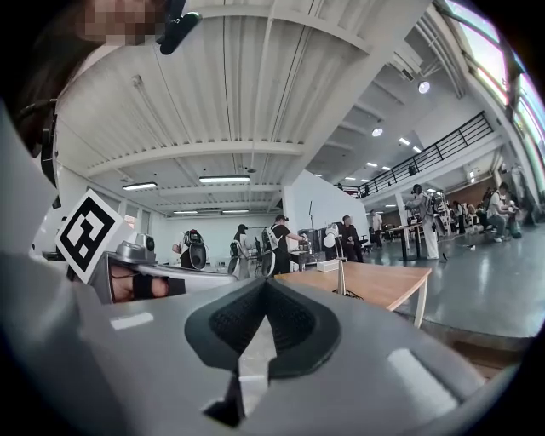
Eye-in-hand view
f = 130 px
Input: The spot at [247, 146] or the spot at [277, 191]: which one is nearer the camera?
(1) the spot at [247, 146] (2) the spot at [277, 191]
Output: (1)
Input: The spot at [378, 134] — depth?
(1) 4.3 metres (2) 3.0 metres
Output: (1)
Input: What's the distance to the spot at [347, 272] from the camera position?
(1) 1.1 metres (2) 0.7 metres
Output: (1)
